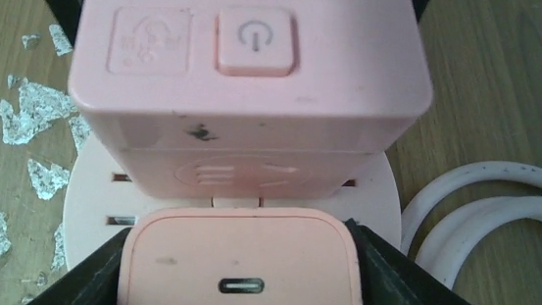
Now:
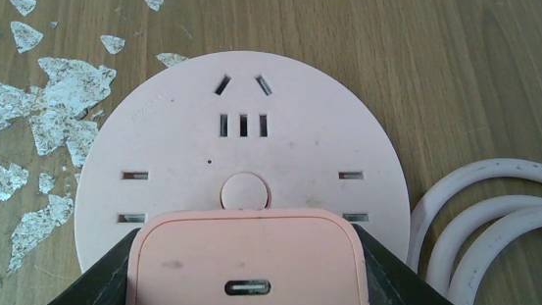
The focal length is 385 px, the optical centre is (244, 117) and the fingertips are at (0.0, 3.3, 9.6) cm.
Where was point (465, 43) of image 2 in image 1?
[500, 47]
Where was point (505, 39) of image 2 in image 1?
[541, 42]
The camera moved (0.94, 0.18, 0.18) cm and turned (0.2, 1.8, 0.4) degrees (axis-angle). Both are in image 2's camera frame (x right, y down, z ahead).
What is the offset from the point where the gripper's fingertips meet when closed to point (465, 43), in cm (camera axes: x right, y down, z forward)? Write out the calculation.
Same point in image 1: (500, 47)
Lens distortion: small, but the parallax is too slight for a reliable depth
Depth: about 17.2 cm
Right of the camera = (x - centre x) * depth / focal length = (465 - 244) * 17.2 / 385 = 9.9 cm
Down from the camera = (y - centre y) * depth / focal length = (43 - 117) * 17.2 / 385 = -3.3 cm
Offset = (right, down, depth) - fingertips = (9.9, -3.3, 17.2) - (0.0, 3.3, 9.6) = (9.9, -6.6, 7.6) cm
Between the fingers? no
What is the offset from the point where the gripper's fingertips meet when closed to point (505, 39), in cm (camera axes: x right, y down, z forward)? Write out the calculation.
Same point in image 1: (541, 42)
Lens distortion: small, but the parallax is too slight for a reliable depth
Depth: about 17.4 cm
Right of the camera = (x - centre x) * depth / focal length = (505 - 244) * 17.4 / 385 = 11.8 cm
Down from the camera = (y - centre y) * depth / focal length = (39 - 117) * 17.4 / 385 = -3.5 cm
Offset = (right, down, depth) - fingertips = (11.8, -3.5, 17.4) - (0.0, 3.3, 9.6) = (11.8, -6.8, 7.8) cm
Between the fingers? no
